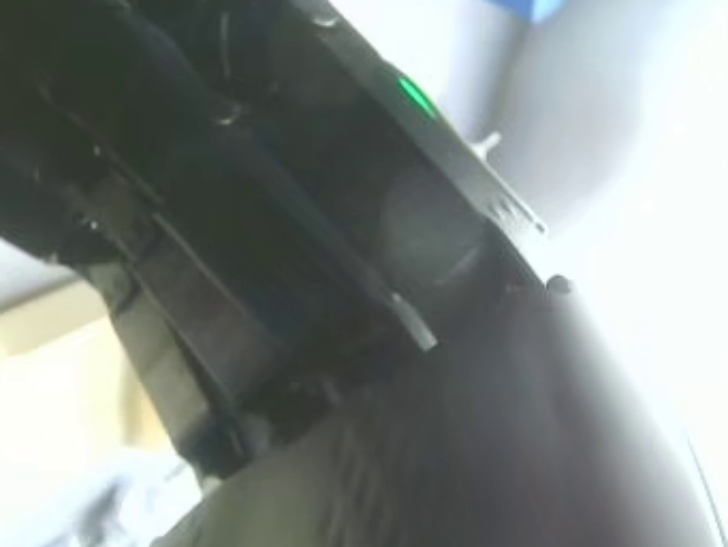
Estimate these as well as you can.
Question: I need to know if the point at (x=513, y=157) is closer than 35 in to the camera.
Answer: yes

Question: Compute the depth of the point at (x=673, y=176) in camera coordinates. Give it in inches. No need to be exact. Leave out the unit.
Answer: 15

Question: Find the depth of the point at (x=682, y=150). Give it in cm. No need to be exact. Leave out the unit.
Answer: 38

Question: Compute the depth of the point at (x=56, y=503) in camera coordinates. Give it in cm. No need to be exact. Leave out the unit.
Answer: 25

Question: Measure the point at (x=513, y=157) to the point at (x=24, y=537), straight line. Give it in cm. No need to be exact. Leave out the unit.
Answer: 32

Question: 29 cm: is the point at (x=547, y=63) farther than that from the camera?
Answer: yes

